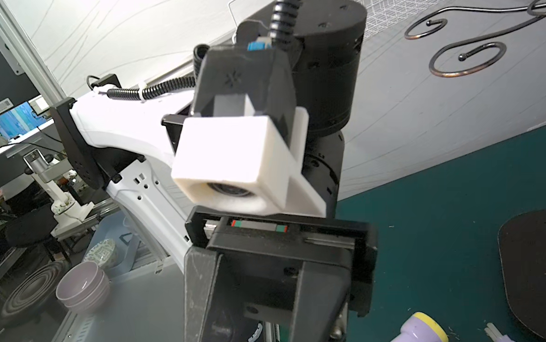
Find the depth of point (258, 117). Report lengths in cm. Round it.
9cm.

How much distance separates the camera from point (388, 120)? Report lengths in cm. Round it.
73cm.

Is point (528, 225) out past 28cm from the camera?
Yes.

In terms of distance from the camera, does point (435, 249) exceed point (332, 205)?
Yes.

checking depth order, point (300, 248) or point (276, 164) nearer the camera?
Point (276, 164).

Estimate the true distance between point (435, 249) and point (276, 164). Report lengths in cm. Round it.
55cm.

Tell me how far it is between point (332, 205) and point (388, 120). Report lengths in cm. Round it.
59cm.

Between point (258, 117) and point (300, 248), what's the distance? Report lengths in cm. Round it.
8cm.

